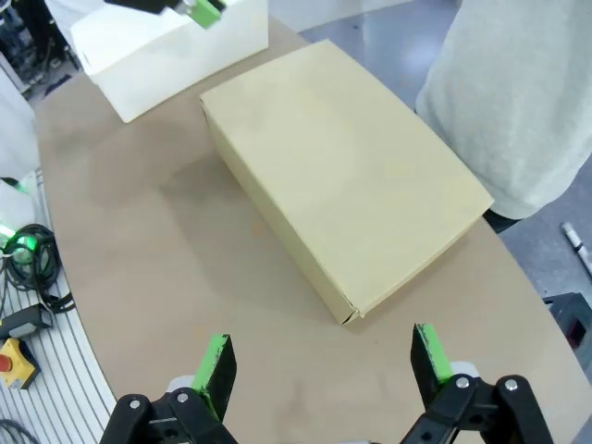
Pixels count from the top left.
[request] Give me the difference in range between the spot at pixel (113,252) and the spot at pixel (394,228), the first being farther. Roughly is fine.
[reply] ~12 centimeters
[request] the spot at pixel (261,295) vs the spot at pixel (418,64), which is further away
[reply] The spot at pixel (418,64)
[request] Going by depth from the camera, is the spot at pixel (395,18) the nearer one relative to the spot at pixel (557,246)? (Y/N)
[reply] N
